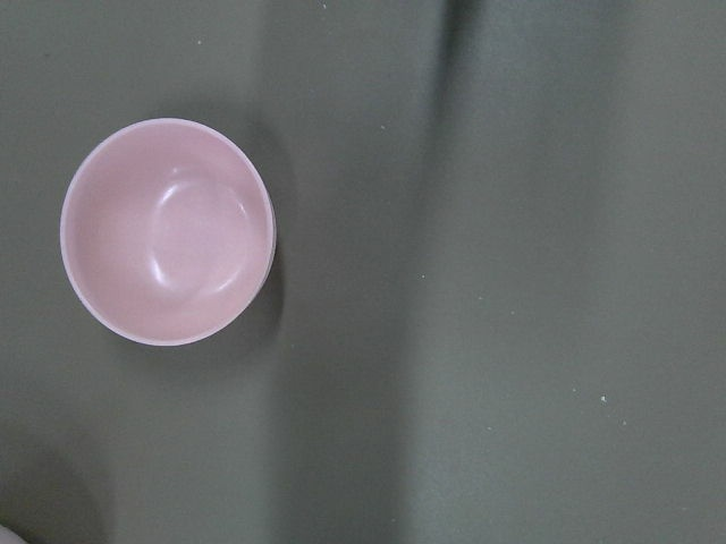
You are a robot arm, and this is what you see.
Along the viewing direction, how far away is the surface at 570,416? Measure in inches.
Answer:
about 13.0 in
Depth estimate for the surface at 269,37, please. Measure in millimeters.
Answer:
about 357 mm
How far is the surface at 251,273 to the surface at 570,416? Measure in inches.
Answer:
about 8.8 in
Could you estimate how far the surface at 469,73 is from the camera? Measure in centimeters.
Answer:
about 33.9 cm
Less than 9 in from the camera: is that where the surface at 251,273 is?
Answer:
nope
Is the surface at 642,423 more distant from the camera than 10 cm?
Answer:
yep
